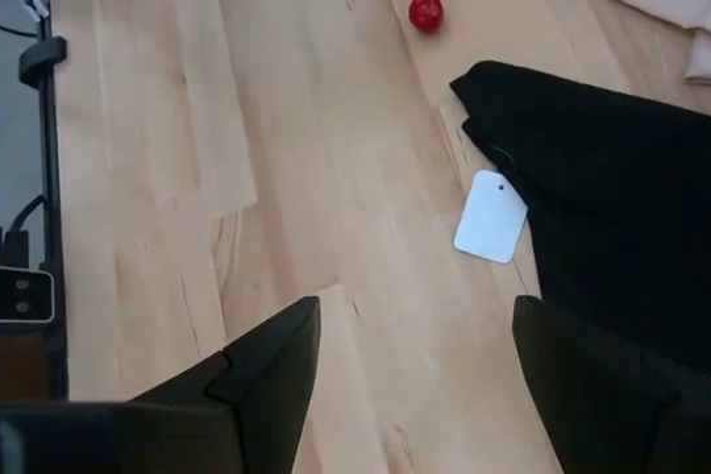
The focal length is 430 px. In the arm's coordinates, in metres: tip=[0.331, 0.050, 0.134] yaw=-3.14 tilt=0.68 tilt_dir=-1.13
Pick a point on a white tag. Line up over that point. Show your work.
White tag: pixel (489, 216)
Going straight down, the gripper lands at: (486, 334)
Error right in the picture ~ 0.005 m
Error up in the picture ~ 0.069 m
Picture right, in the arm's axes = (cos(yaw), sin(yaw)) = (cos(-3.14), sin(-3.14)) = (-1.000, -0.002)
Picture up, in the arm's axes = (-sin(yaw), cos(yaw)) = (0.002, -1.000)
Move = error right * picture right + error up * picture up = 0.005 * (-1.000, -0.002) + 0.069 * (0.002, -1.000) = (-0.005, -0.069) m
New position = tip + move = (0.331, 0.050) + (-0.005, -0.069) = (0.326, -0.019) m
Length of the move = sqrt((-0.005)**2 + (-0.069)**2) = 0.069 m
Already lined up (within 0.02 m)? 0.069 >= 0.02, so no
